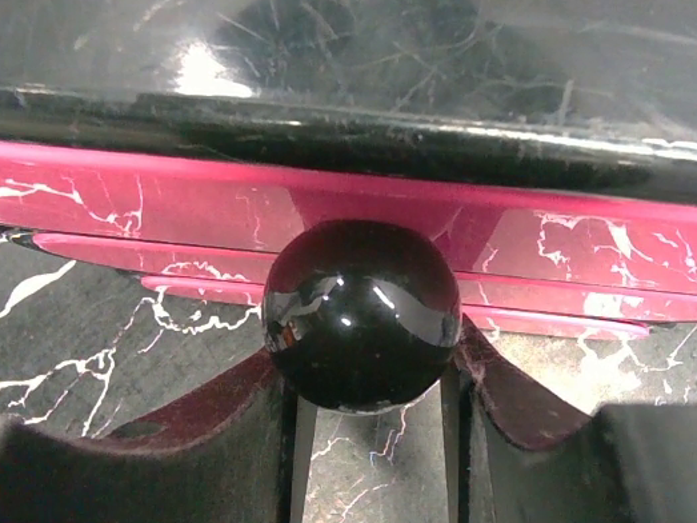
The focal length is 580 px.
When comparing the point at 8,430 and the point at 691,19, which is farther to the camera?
the point at 691,19

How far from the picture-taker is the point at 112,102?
0.066 metres

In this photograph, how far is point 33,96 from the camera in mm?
68

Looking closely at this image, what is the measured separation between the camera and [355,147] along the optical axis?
6.4cm

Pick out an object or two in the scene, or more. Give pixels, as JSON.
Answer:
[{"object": "top pink drawer", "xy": [671, 243]}]

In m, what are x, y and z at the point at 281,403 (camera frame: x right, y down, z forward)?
(-0.011, 0.025, 0.103)

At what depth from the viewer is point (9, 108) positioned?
0.225 feet

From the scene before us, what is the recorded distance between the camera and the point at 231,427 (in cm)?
7.7

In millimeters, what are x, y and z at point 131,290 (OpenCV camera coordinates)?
(-91, 12, 255)

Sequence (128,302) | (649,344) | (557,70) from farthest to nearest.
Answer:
(128,302) > (649,344) > (557,70)

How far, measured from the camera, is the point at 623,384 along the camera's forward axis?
8.88 inches

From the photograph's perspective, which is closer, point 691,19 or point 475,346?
point 691,19

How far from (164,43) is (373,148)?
0.027 metres

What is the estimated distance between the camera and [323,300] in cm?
8.2

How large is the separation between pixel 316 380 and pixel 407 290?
20 millimetres

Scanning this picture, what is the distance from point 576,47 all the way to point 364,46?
2.4 cm

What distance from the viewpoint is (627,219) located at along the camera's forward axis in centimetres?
6.8
